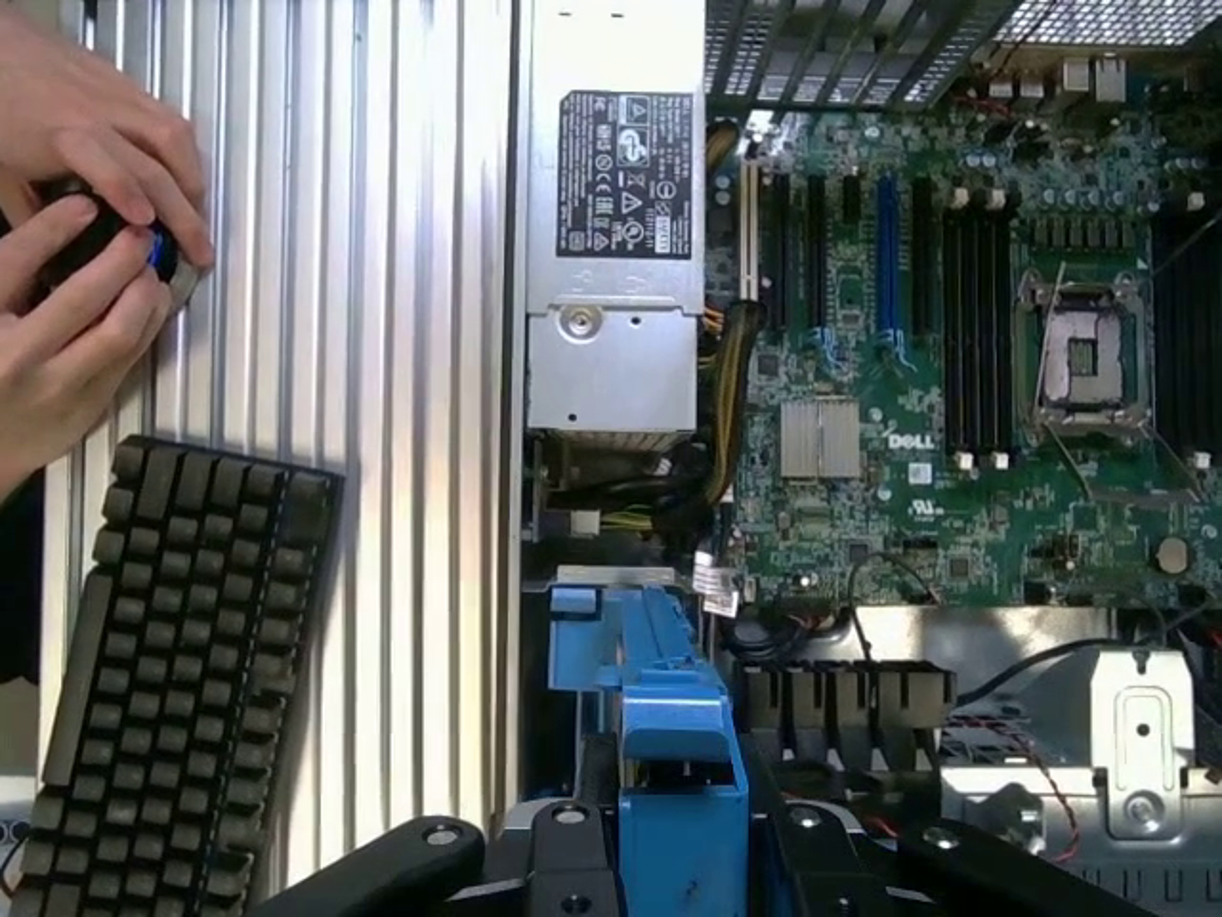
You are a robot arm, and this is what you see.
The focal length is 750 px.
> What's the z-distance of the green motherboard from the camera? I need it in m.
0.422
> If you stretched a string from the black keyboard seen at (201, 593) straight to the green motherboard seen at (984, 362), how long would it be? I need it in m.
0.448
